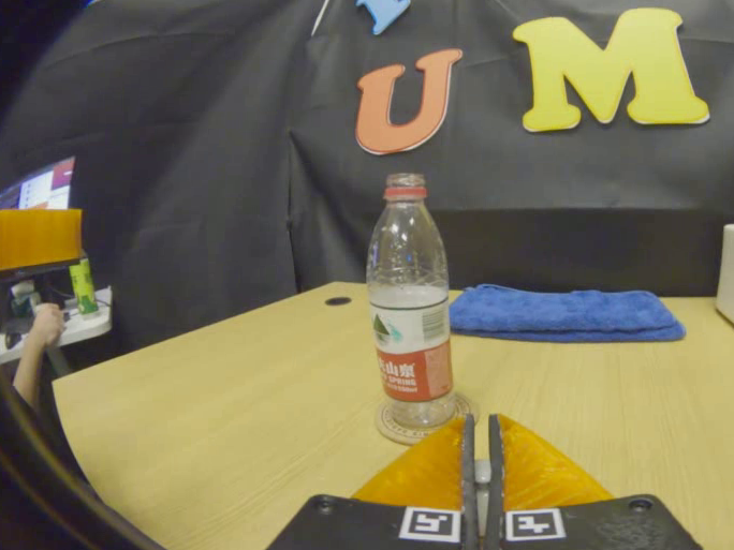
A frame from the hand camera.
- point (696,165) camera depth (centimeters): 34
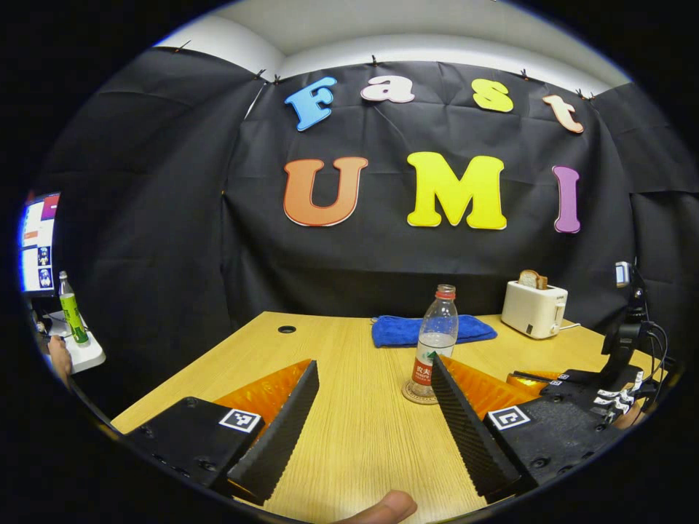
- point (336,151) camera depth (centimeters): 75
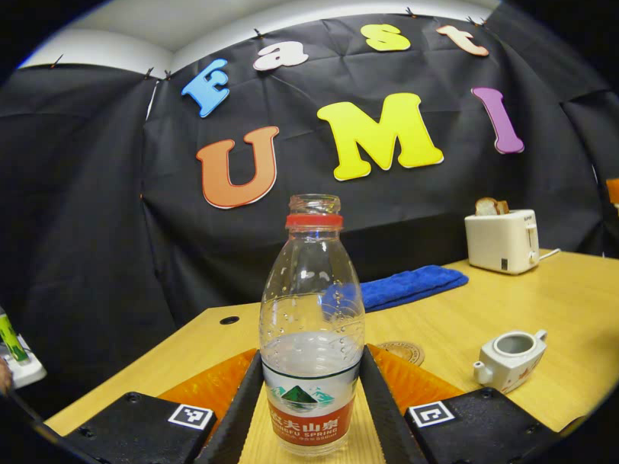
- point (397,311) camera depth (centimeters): 41
